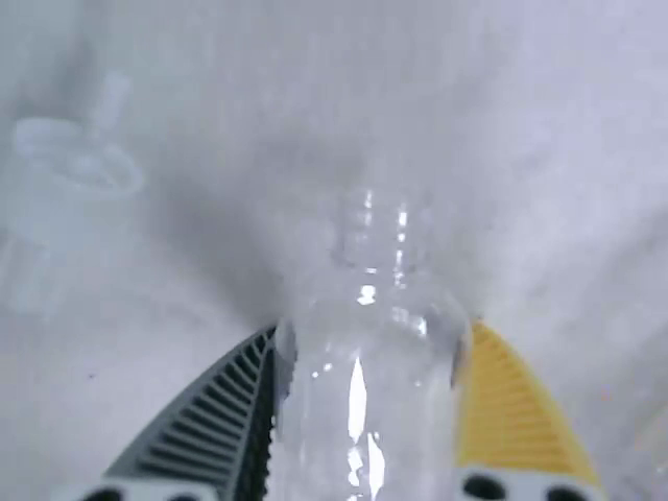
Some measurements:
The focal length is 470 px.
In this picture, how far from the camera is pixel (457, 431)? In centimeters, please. approximately 8.8cm
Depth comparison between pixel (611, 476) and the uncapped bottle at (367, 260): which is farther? pixel (611, 476)
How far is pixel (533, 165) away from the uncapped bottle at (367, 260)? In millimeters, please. approximately 44mm
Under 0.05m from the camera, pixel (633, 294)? no
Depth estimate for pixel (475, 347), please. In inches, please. approximately 4.5in
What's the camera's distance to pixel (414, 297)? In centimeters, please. approximately 11.7cm
